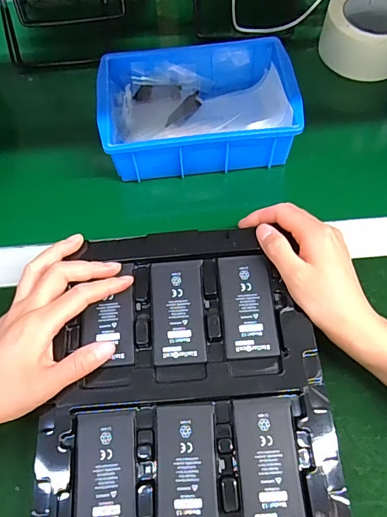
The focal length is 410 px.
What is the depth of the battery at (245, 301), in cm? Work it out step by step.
Endpoints: (244, 256), (253, 357)
Physical size ≈ 8.5 cm
Size in pixels = √((253 - 244)² + (357 - 256)²) = 101 px
Distance = focal length × physical size / size in pixels = 410 × 8.5 / 101 = 34.5 cm
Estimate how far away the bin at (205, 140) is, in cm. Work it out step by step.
Endpoints: (96, 121), (302, 98)
Physical size ≈ 22.6 cm
Size in pixels = √((302 - 96)² + (121 - 98)²) = 207 px
Distance = focal length × physical size / size in pixels = 410 × 22.6 / 207 = 44.8 cm
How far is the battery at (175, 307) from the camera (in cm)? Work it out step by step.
Endpoints: (174, 262), (180, 364)
Physical size ≈ 8.6 cm
Size in pixels = √((180 - 174)² + (364 - 262)²) = 102 px
Distance = focal length × physical size / size in pixels = 410 × 8.6 / 102 = 34.6 cm
